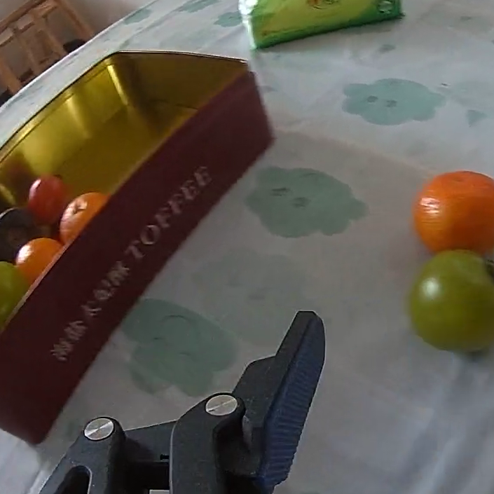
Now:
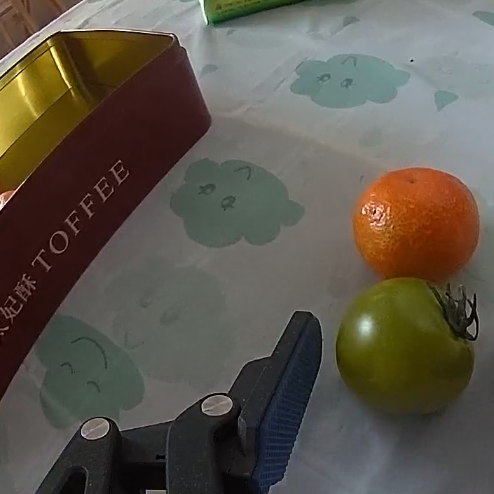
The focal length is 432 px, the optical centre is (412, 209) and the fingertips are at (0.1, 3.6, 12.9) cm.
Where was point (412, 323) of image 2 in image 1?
[468, 280]
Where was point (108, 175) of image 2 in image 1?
[193, 179]
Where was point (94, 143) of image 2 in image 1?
[180, 152]
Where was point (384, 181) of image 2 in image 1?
[437, 181]
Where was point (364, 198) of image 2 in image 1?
[421, 194]
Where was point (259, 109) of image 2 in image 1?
[316, 125]
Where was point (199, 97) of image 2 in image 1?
[266, 115]
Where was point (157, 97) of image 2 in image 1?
[233, 114]
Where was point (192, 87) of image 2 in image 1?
[261, 106]
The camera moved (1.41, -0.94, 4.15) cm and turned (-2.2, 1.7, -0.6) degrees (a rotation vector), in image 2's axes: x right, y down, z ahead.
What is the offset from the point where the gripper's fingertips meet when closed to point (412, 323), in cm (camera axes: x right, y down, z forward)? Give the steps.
Same point in image 1: (468, 280)
Lens distortion: small
Without the rotation = (468, 280) rotated by (2.2, -1.7, 0.6) degrees = (454, 263)
Disparity in y = 263 - 323 = -60 px
Pixels from centre = 263 - 209 = 54 px
Depth = (focal length * move down - pixels from centre * move ahead) / disparity = (432 * (-0.94) - 54 * 4.15) / (-60) = (-406.08 - 224.1) / (-60) = -630.18 / (-60) = 10.5 cm
Right of the camera = (x - centre x) * depth / focal length = (412 - 412) * 10.5 / 432 = 0.0 cm
Down from the camera = (y - centre y) * depth / focal length = (323 - 209) * 10.5 / 432 = 2.8 cm
From the fingertips = (right, down, depth) - fingertips = (0.0, 2.8, 10.5) - (0.1, 3.6, 12.9) = (-0.1, -0.8, -2.4) cm
Would the fingertips close on that exact spot? maybe
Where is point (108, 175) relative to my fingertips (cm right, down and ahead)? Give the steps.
Same point in image 1: (193, 179)
Lens distortion: too large to triangulate
Depth by eye ~ 15.0 cm
Right of the camera ~ -12.9 cm
Down from the camera ~ -1.5 cm
From the fingertips = (right, down, depth) - fingertips = (-12.9, -1.5, 15.0) - (0.1, 3.6, 12.9) = (-13.0, -5.1, 2.1) cm
Would the fingertips close on that exact spot? no
